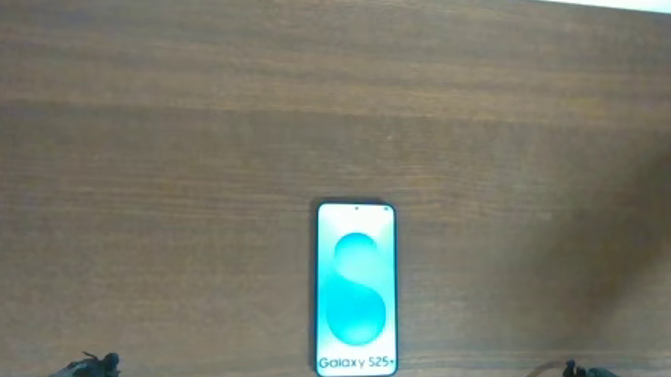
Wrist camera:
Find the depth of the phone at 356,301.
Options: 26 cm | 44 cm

44 cm

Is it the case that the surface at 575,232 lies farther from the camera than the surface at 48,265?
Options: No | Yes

Yes

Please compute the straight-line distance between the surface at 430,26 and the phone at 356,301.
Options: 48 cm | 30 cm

30 cm

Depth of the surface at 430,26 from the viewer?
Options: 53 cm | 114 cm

53 cm

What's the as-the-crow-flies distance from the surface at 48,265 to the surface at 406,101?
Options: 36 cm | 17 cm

36 cm

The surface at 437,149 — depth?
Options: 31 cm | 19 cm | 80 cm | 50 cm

50 cm

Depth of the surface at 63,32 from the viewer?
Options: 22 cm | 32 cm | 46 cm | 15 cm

46 cm

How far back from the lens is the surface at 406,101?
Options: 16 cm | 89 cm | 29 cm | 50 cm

50 cm

